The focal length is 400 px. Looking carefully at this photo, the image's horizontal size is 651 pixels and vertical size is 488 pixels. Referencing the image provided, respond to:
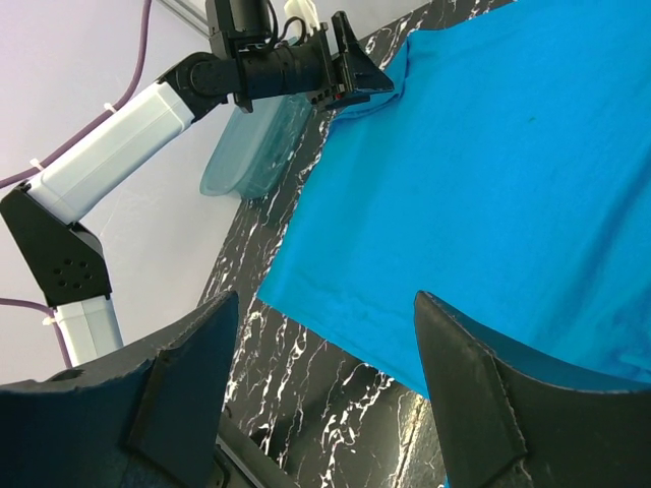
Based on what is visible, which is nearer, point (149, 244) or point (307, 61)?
point (307, 61)

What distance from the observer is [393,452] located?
0.361 metres

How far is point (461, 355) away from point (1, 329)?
33.34 inches

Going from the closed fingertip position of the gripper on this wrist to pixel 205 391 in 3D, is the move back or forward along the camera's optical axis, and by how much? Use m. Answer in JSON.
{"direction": "back", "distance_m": 0.040}

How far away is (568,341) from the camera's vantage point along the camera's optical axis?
28.6 cm

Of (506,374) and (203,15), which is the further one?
(203,15)

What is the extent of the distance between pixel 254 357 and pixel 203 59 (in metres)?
0.402

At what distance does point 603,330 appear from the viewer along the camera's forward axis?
10.69 inches

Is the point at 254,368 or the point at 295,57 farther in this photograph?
the point at 254,368

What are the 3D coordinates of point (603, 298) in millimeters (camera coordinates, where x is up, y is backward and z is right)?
(-36, -280, 195)

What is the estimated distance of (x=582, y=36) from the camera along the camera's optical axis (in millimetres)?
383

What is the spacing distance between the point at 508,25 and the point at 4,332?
906 millimetres

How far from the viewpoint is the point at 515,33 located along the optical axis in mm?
453

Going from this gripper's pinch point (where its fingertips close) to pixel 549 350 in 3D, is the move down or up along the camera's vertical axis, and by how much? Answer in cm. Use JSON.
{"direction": "down", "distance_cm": 5.6}

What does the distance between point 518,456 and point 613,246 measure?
11.20 inches

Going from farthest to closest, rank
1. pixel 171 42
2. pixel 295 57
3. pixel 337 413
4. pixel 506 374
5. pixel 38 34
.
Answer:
pixel 171 42 → pixel 38 34 → pixel 295 57 → pixel 337 413 → pixel 506 374

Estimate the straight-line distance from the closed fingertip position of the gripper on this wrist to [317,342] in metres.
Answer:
0.362

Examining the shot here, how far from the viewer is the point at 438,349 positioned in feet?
0.378

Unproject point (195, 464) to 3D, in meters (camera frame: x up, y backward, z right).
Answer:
(-0.055, -0.101, -0.034)

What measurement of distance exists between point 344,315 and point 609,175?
0.974 feet

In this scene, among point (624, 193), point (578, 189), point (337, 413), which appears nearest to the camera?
point (624, 193)

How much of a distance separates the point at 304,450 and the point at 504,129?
0.409 meters

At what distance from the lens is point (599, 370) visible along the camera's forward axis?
0.865 feet

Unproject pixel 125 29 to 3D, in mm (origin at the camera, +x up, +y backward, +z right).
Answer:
(425, -766, -397)

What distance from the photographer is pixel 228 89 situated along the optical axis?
449mm

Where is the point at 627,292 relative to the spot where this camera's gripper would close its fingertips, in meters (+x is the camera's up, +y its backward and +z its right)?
(-0.011, -0.122, 0.207)

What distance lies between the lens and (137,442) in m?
0.071
